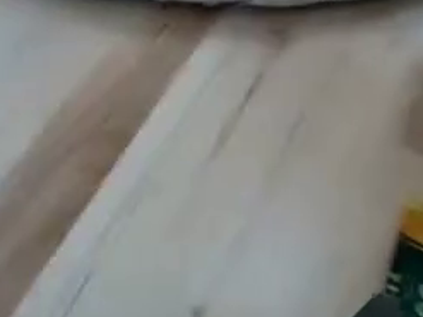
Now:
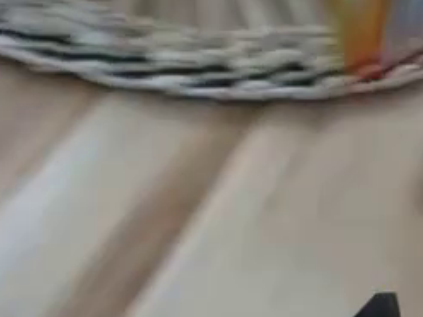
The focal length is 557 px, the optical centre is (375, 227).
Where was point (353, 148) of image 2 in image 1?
[325, 68]
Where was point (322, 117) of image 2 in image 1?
[288, 28]
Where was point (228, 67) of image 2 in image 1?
out of view
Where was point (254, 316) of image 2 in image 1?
[206, 273]
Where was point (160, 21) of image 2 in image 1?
out of view
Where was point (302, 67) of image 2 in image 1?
out of view
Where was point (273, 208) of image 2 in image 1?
[227, 138]
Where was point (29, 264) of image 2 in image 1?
out of view
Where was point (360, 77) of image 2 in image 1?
out of view
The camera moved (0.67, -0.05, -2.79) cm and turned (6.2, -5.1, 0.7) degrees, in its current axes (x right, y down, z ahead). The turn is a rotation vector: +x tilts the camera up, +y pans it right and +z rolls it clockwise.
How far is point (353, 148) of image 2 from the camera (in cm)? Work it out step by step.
Match in image 1: (325, 68)
Lens distortion: small
Without the rotation = (325, 68) rotated by (-6.2, 5.1, -0.7) degrees = (374, 132)
Disparity in x = 374 - 353 = 21 px
Pixels from centre = 374 - 375 = -1 px
Depth = (focal length * move right - pixels from centre * move ahead) / disparity = (557 * 0.67 - (-1) * (-2.79)) / 21 = (373.19 - 2.79) / 21 = 370.4 / 21 = 17.6 cm
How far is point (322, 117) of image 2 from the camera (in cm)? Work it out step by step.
Match in image 1: (288, 28)
Lens distortion: small
Without the rotation = (288, 28) rotated by (-6.2, 5.1, -0.7) degrees = (338, 96)
Disparity in y = 96 - 117 = -21 px
Pixels from centre = 96 - 227 = -131 px
Depth = (focal length * move down - pixels from centre * move ahead) / disparity = (557 * (-0.05) - (-131) * (-2.79)) / (-21) = (-27.85 - 365.49) / (-21) = -393.34 / (-21) = 18.7 cm
